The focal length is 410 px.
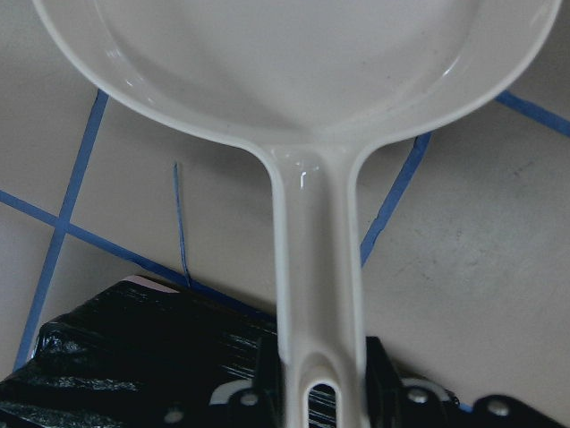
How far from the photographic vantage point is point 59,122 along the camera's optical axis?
33.5 cm

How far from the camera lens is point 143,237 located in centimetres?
35.2

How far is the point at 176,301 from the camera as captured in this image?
0.34 metres

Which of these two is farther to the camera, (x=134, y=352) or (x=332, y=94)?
(x=134, y=352)

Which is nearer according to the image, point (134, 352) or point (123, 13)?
point (123, 13)

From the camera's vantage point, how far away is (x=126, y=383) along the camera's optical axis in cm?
25.2

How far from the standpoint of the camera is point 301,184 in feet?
0.49

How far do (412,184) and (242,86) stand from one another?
172mm

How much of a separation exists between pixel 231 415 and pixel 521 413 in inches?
2.84

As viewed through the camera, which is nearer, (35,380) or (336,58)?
(336,58)

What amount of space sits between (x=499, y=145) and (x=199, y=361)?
0.878ft

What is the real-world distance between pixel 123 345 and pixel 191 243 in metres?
0.10

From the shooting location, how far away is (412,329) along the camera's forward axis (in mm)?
349

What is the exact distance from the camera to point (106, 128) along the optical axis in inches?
13.11

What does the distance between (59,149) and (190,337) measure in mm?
187

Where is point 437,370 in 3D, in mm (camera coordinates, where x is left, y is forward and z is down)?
(-131, 355, 134)

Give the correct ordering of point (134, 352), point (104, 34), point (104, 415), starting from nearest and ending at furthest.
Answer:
point (104, 34) → point (104, 415) → point (134, 352)

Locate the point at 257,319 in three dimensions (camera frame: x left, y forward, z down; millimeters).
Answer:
(24, 352, 89)

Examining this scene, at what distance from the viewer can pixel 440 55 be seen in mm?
205

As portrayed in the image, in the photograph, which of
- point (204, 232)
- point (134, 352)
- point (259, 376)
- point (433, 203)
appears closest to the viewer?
point (259, 376)

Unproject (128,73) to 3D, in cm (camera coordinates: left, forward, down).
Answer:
(7.2, 19.1, -6.4)

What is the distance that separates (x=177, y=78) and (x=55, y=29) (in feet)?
0.18

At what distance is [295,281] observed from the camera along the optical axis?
0.14 meters
